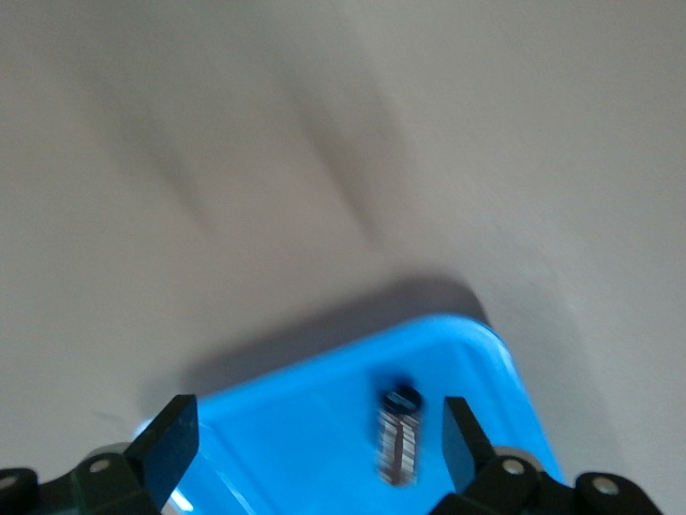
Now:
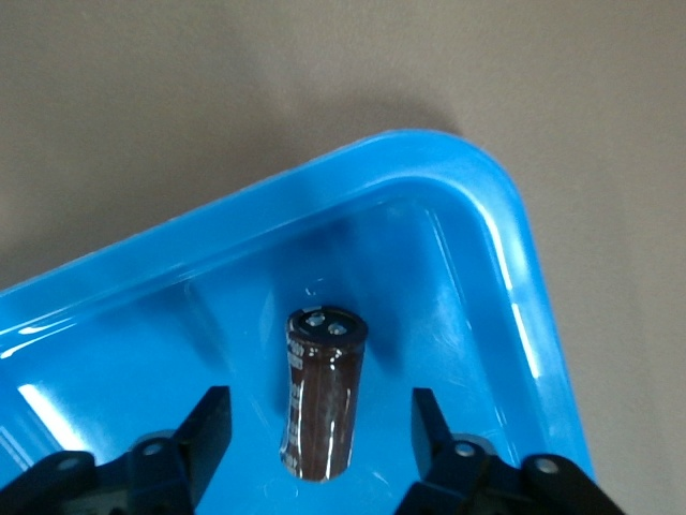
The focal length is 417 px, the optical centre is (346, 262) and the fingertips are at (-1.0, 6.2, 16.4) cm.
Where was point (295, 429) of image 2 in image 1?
[384, 458]
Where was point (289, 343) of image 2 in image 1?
[379, 411]
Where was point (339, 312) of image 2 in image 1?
[408, 390]
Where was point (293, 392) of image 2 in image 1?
[381, 436]
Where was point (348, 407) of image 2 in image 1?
[414, 443]
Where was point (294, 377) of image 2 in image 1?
[381, 429]
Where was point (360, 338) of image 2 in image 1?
[421, 409]
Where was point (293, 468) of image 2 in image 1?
[383, 479]
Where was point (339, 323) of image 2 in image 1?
[409, 400]
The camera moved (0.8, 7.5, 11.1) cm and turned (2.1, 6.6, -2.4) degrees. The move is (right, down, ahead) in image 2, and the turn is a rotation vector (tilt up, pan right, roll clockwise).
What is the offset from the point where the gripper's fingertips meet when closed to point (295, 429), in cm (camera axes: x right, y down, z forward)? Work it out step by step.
Match in image 1: (384, 458)
Lens distortion: small
Without the rotation = (384, 458) rotated by (-2.1, -6.6, 2.4) degrees = (327, 477)
Shift in y = 477 - 429 = 48 px
Pixels from centre = 477 - 262 = 215 px
Depth = (focal length * move down - pixels from centre * move ahead) / shift = (417 * 7.5 - 215 * 11.1) / 48 = (3127.5 - 2386.5) / 48 = 741 / 48 = 15.4 cm
Right of the camera = (x - centre x) * depth / focal length = (295 - 346) * 15.4 / 417 = -1.9 cm
Down from the camera = (y - centre y) * depth / focal length = (429 - 262) * 15.4 / 417 = 6.2 cm
From the fingertips = (right, down, depth) - fingertips = (-1.9, 6.2, 15.4) - (-1.0, 6.2, 16.4) = (-0.9, 0.0, -1.0) cm
Would closing now pinch that exact spot? yes
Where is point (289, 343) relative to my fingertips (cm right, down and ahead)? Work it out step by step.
Match in image 1: (379, 411)
Lens distortion: small
Without the rotation = (379, 411) rotated by (-2.1, -6.6, 2.4) degrees = (324, 428)
Shift in y = 428 - 343 = 85 px
Pixels from centre = 428 - 262 = 166 px
Depth = (focal length * move down - pixels from centre * move ahead) / shift = (417 * 7.5 - 166 * 11.1) / 85 = (3127.5 - 1842.6) / 85 = 1284.9 / 85 = 15.1 cm
Right of the camera = (x - centre x) * depth / focal length = (289 - 346) * 15.1 / 417 = -2.1 cm
Down from the camera = (y - centre y) * depth / focal length = (343 - 262) * 15.1 / 417 = 2.9 cm
From the fingertips = (right, down, depth) - fingertips = (-2.1, 2.9, 15.1) - (-1.0, 6.2, 16.4) = (-1.1, -3.3, -1.3) cm
Would closing now pinch that exact spot? no
